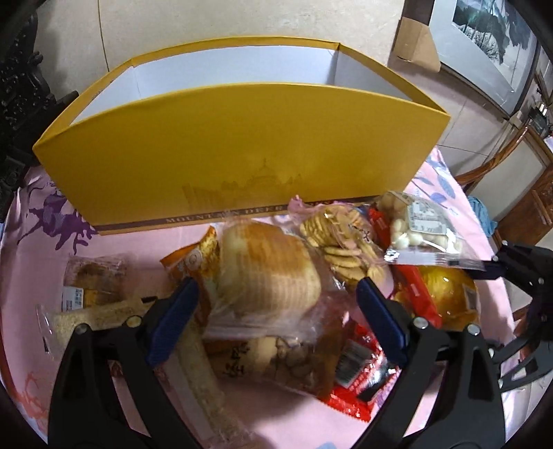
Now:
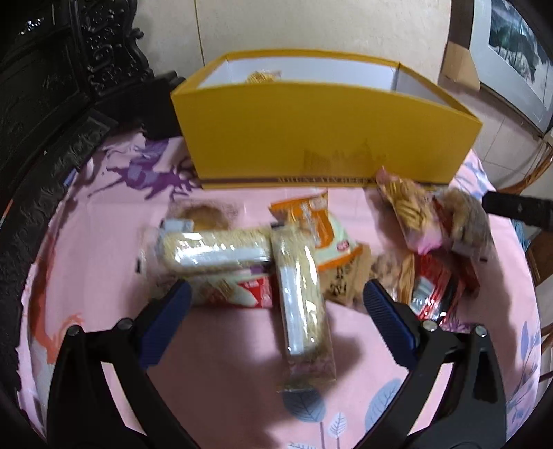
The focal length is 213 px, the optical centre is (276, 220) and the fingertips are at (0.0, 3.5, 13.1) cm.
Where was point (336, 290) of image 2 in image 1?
[233, 373]
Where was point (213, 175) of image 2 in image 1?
[104, 222]
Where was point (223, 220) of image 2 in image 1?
[112, 283]
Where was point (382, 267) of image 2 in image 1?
[290, 345]
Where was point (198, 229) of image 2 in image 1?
[88, 299]
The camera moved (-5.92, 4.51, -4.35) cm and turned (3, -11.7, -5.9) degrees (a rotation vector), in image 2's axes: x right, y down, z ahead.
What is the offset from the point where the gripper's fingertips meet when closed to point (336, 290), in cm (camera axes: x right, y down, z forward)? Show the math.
Same point in image 1: (233, 373)
Lens distortion: too large to triangulate
Estimated depth ≈ 14.7 cm
Right of the camera ≈ 4.5 cm
Down from the camera ≈ 5.2 cm
From the fingertips = (right, down, depth) − fingertips = (4.5, 5.2, 14.7) − (0.0, 3.5, 13.1) = (4.5, 1.7, 1.6) cm
Between the fingers? no
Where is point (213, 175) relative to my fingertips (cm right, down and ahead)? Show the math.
Same point in image 1: (104, 222)
Lens distortion: too large to triangulate
Estimated depth ≈ 22.0 cm
Right of the camera ≈ -6.7 cm
Down from the camera ≈ -4.8 cm
From the fingertips = (right, down, depth) − fingertips = (-6.7, -4.8, 22.0) − (0.0, 3.5, 13.1) = (-6.7, -8.3, 8.9) cm
Between the fingers? no
